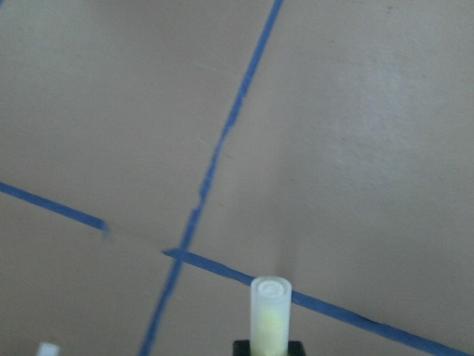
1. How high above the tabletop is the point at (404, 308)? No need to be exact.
About 0 mm
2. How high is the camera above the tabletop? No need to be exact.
About 321 mm
